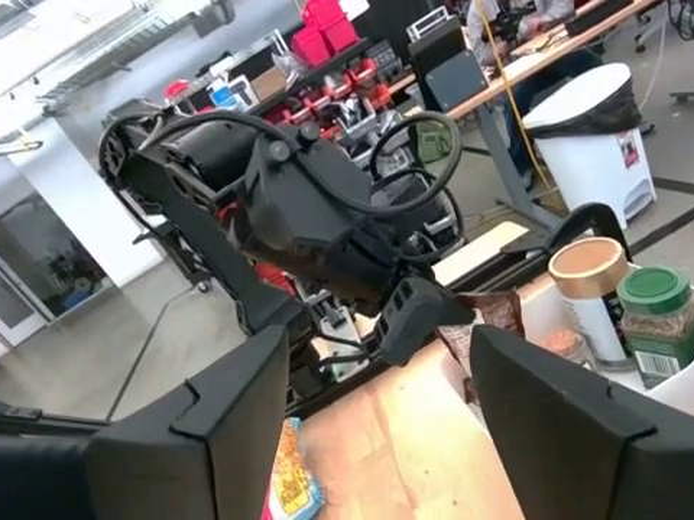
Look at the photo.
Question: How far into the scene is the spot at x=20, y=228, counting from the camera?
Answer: It's about 4.764 m away.

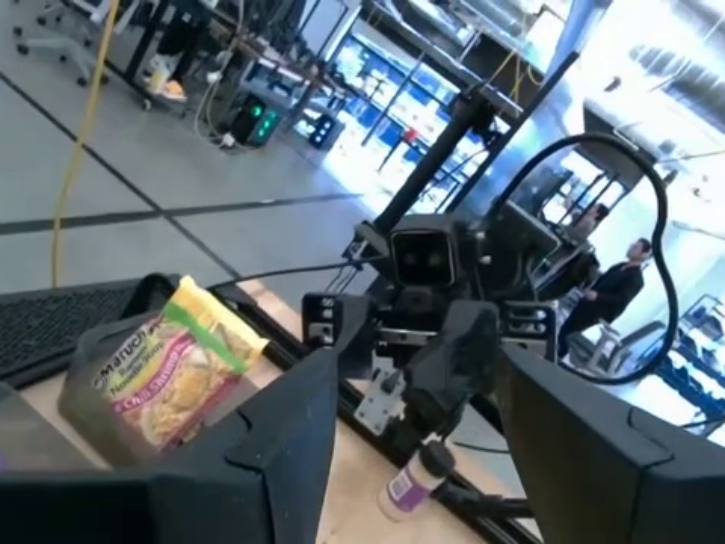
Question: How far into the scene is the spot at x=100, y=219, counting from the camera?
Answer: It's about 2.380 m away.

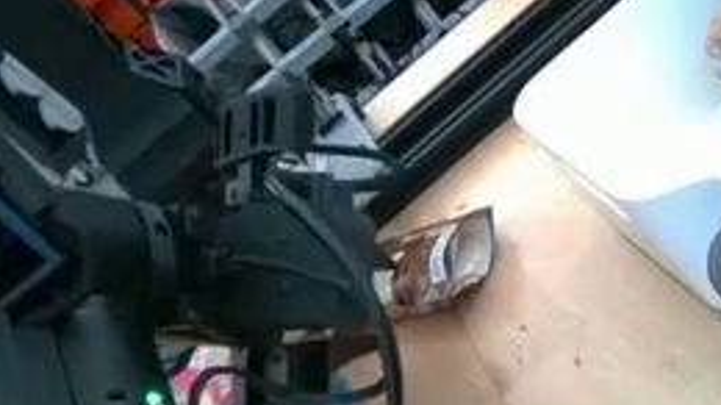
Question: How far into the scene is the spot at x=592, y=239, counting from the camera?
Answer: It's about 0.446 m away.

